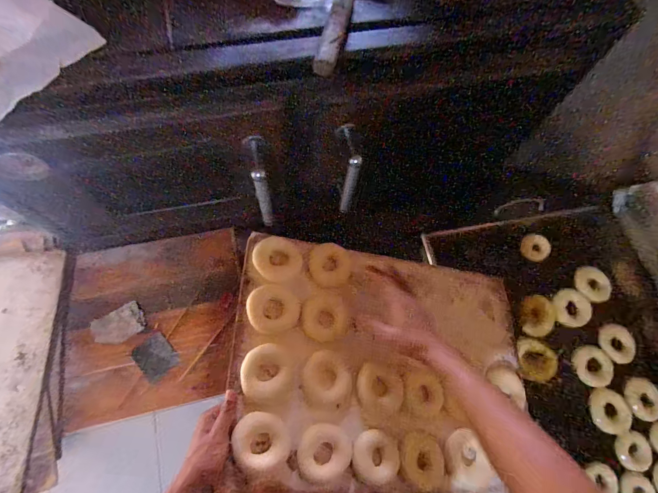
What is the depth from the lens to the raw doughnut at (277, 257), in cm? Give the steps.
Opposite edges: (251, 259), (303, 259)
Physical size across the view ≈ 9.6 cm
Apparent size = 303 − 251 = 52 px
Focal length ≈ 340 px
Distance = focal length × physical size ÷ apparent size = 340 × 9.6 ÷ 52 = 62.8 cm
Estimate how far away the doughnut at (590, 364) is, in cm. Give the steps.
Opposite edges: (572, 366), (614, 366)
Physical size across the view ≈ 10.0 cm
Apparent size = 614 − 572 = 42 px
Distance = focal length × physical size ÷ apparent size = 340 × 10.0 ÷ 42 = 81.0 cm
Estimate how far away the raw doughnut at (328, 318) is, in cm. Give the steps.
Opposite edges: (324, 293), (324, 342)
Physical size across the view ≈ 8.9 cm
Apparent size = 342 − 293 = 49 px
Distance = focal length × physical size ÷ apparent size = 340 × 8.9 ÷ 49 = 61.8 cm
